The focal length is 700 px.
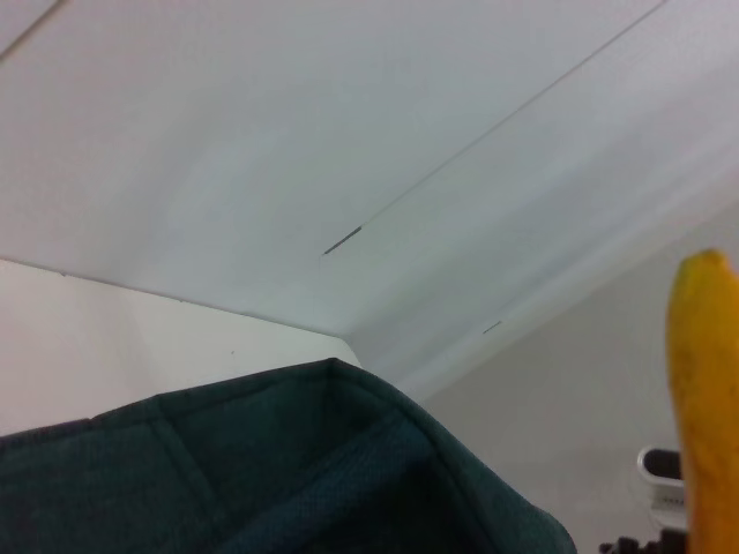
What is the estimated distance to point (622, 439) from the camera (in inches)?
55.43

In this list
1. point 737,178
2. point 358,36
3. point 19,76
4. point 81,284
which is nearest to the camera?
point 19,76

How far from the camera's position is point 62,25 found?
30.8 cm

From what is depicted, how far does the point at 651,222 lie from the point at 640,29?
26.30 inches

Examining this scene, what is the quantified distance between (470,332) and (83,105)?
0.947 m

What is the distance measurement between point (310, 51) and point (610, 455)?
1.237m

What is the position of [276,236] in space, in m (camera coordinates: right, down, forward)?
(-0.069, -0.036, 0.567)

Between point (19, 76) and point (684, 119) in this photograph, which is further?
point (684, 119)

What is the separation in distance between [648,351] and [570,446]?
245mm

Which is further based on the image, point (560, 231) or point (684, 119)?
point (560, 231)

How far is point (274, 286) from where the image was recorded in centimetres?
65.3

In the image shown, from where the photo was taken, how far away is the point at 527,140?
0.656 metres

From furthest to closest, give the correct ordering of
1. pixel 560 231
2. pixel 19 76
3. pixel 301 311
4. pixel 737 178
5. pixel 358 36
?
pixel 737 178, pixel 560 231, pixel 301 311, pixel 358 36, pixel 19 76

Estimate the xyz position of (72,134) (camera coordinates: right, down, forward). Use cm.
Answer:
(-14.9, -7.5, 36.4)

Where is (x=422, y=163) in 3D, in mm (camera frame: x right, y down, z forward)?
(50, -98, 588)

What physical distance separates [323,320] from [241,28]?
477 mm

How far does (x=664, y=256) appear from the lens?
1.418 m

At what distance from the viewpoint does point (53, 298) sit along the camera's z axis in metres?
0.442

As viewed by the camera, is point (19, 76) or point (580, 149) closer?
point (19, 76)

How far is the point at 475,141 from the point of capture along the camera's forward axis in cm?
60.1

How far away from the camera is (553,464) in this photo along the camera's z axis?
4.730 ft

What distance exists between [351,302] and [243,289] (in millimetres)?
202

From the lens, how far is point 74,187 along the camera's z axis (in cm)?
40.0
